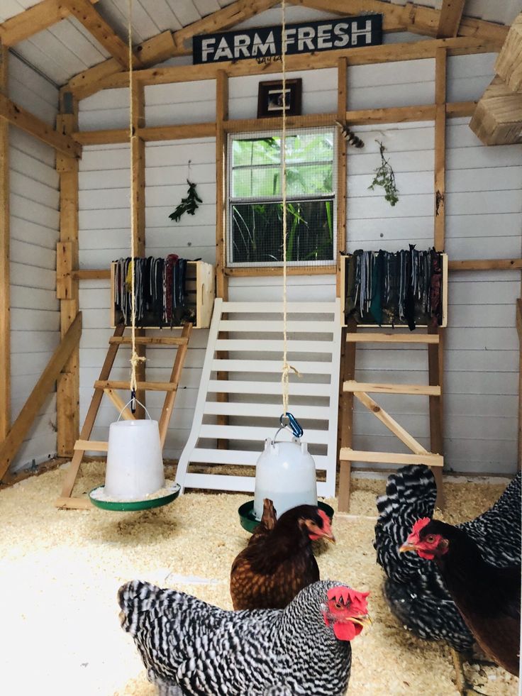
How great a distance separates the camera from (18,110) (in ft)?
13.8

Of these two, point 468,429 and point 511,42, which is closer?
point 511,42

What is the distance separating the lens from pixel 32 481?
433 centimetres

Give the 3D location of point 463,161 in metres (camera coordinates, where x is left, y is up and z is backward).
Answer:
(-1.72, 1.58, -4.43)

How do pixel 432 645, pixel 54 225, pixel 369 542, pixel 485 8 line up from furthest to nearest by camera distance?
pixel 54 225 → pixel 485 8 → pixel 369 542 → pixel 432 645

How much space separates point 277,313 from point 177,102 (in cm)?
220

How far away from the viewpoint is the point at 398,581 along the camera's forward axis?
210 cm

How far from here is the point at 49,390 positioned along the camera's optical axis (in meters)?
4.75

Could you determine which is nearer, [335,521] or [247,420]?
[335,521]

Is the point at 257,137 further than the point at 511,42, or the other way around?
the point at 257,137

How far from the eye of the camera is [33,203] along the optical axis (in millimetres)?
4707

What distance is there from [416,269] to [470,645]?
8.89 feet

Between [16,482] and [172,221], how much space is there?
2.65 meters

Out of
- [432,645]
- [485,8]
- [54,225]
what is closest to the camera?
[432,645]

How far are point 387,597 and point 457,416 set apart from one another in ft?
8.68

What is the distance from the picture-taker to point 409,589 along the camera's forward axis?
204cm

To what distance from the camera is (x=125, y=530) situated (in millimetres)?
3324

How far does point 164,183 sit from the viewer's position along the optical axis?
4.95 meters

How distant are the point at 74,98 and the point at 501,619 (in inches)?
213

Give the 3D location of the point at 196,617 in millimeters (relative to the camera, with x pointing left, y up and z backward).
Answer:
(183, -762, -1478)

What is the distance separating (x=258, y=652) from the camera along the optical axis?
4.45ft

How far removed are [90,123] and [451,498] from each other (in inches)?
184

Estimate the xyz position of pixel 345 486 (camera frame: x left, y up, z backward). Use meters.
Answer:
(-0.59, -0.97, -3.67)
